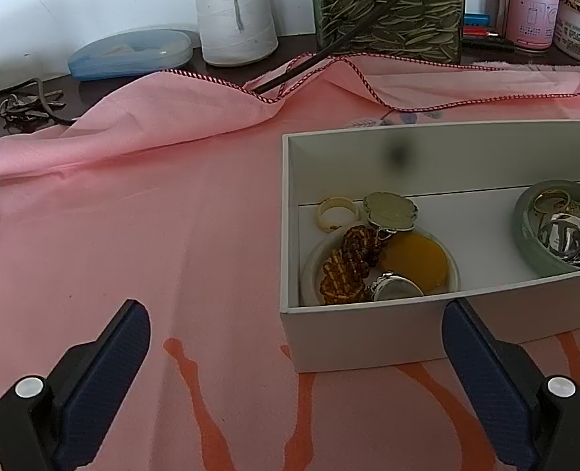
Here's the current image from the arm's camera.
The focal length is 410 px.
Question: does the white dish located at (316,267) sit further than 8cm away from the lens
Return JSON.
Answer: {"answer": true}

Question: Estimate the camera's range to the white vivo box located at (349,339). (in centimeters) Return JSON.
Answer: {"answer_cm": 13}

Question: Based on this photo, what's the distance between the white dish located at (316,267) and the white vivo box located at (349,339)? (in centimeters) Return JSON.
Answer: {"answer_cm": 5}

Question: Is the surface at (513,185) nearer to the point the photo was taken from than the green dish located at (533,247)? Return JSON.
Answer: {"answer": false}

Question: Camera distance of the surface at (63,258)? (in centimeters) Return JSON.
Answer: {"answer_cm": 21}

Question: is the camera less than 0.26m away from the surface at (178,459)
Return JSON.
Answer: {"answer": true}

